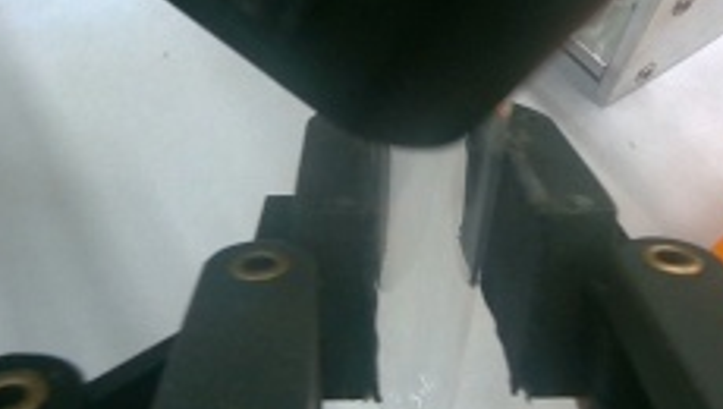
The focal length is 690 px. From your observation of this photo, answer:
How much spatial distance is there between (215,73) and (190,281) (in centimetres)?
7.7

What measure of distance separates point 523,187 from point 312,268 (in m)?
0.027

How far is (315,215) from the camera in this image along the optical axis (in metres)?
0.079

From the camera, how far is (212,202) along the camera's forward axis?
208 mm

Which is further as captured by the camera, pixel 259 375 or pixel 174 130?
pixel 174 130

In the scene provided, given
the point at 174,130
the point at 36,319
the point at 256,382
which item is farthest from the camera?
the point at 174,130

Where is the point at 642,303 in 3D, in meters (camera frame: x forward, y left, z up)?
(0.067, -0.028, -0.010)

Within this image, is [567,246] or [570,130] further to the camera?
[570,130]

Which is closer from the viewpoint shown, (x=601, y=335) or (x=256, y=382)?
(x=256, y=382)

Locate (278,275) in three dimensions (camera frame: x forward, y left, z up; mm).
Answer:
(72, 9, -7)

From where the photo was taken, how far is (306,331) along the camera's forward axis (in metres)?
0.064

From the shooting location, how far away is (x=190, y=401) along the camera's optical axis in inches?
2.21

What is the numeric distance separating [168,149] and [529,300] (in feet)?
0.530

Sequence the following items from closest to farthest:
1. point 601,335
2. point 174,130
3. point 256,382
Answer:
point 256,382 < point 601,335 < point 174,130

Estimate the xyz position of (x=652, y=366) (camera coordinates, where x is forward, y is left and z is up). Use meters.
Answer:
(0.063, -0.027, -0.015)

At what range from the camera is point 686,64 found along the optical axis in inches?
9.43

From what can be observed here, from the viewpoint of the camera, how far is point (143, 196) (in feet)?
0.685

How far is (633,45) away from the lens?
20.5 centimetres

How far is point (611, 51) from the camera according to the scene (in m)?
0.215

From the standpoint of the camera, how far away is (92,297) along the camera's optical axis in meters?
0.192

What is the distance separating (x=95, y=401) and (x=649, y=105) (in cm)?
21.2
